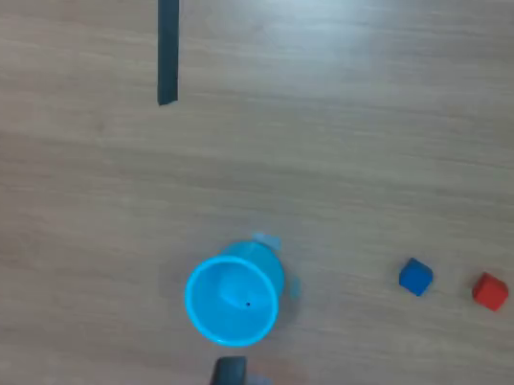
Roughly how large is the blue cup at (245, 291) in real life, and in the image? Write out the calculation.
Real size ≈ 10.9 cm
Edge pixels: (193, 323), (282, 270)
Apparent size = √((282 − 193)² + (323 − 270)²) = 104 px
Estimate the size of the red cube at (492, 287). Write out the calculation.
Real size ≈ 3.0 cm
Edge pixels: (483, 304), (498, 278)
Apparent size = √((498 − 483)² + (304 − 278)²) = 30 px
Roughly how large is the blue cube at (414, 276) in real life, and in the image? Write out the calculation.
Real size ≈ 3.1 cm
Edge pixels: (407, 289), (423, 264)
Apparent size = √((423 − 407)² + (289 − 264)²) = 30 px
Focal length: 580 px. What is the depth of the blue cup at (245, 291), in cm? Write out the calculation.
Distance = focal length × real size / apparent size = 580 × 10.9 / 104 = 60.8 cm
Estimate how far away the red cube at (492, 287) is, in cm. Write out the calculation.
Distance = focal length × real size / apparent size = 580 × 3.0 / 30 = 58.0 cm
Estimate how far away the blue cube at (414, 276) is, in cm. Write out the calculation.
Distance = focal length × real size / apparent size = 580 × 3.1 / 30 = 59.9 cm
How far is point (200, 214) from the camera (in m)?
0.67
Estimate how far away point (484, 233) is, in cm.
60.9
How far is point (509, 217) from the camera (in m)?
0.60
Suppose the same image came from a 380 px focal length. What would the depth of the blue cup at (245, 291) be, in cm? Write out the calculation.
Distance = focal length × real size / apparent size = 380 × 10.9 / 104 = 39.8 cm
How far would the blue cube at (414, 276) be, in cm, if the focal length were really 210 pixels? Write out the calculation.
Distance = focal length × real size / apparent size = 210 × 3.1 / 30 = 21.7 cm
